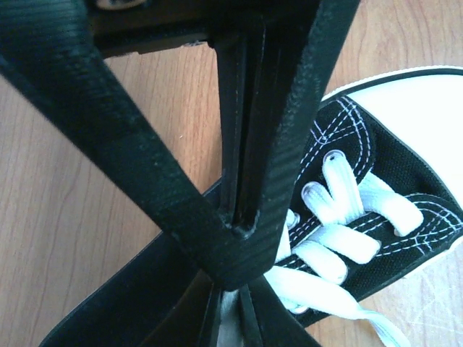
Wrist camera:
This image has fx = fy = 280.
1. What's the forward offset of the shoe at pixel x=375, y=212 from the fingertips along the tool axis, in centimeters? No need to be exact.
2 centimeters
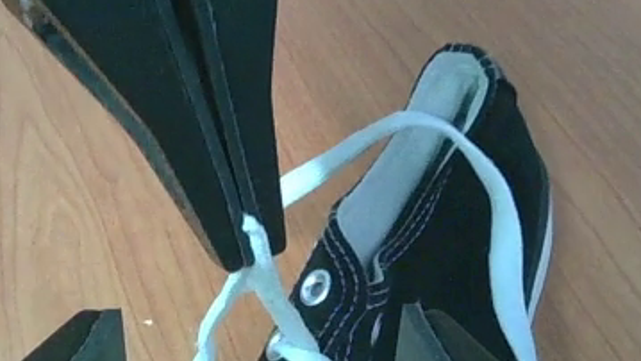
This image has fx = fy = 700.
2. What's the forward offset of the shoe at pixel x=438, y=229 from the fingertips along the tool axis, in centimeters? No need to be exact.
11 centimeters
